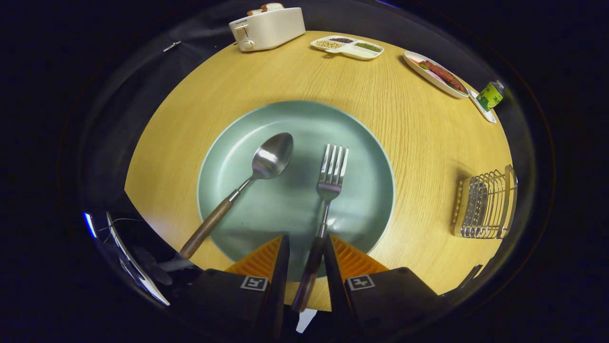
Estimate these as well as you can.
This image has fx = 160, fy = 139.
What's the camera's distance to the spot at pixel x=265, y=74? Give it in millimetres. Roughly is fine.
The camera is separated from the spot at pixel x=265, y=74 by 219 millimetres.

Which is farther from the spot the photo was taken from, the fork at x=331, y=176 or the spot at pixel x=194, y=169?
Seen from the camera, of the fork at x=331, y=176 and the spot at pixel x=194, y=169 the further one is the spot at pixel x=194, y=169.

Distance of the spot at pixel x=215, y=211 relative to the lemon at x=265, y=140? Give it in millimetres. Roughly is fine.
I can't answer that: there isn't a lemon in the photo.

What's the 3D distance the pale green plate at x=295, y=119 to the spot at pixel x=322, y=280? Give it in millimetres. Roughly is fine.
In the real scene, the pale green plate at x=295, y=119 and the spot at pixel x=322, y=280 are separated by 216 millimetres, point to point.

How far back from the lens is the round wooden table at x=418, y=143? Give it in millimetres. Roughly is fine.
The distance from the camera to the round wooden table at x=418, y=143 comes out to 166 millimetres.

